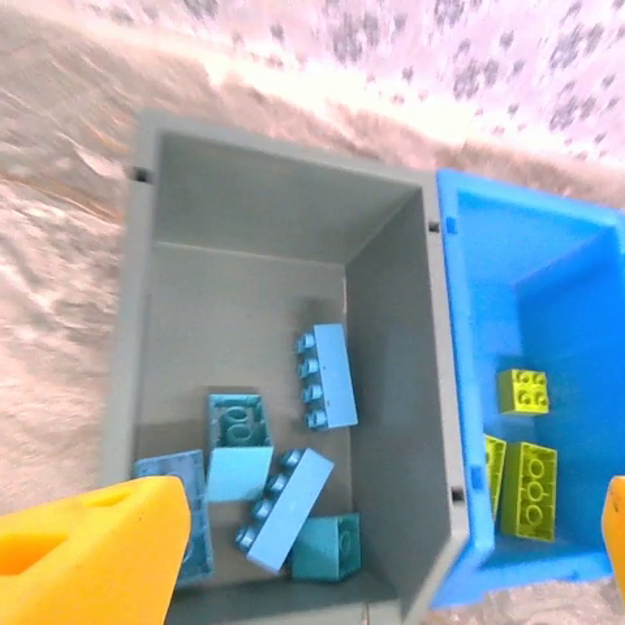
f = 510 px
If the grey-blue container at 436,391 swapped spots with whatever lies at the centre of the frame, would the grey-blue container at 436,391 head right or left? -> left
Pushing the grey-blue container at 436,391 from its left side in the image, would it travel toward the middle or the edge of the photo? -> the edge
